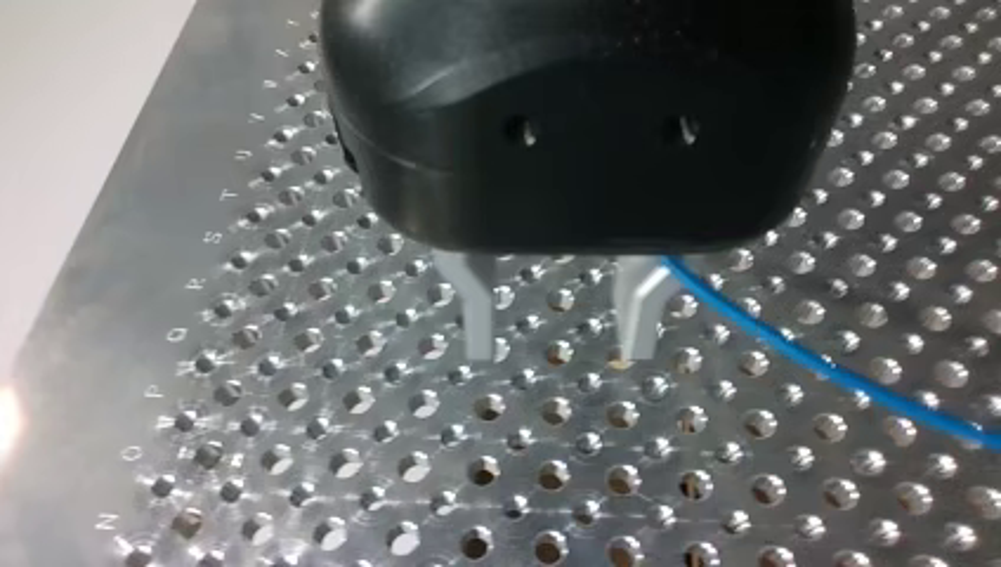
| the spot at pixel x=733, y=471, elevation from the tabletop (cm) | 0.0 |
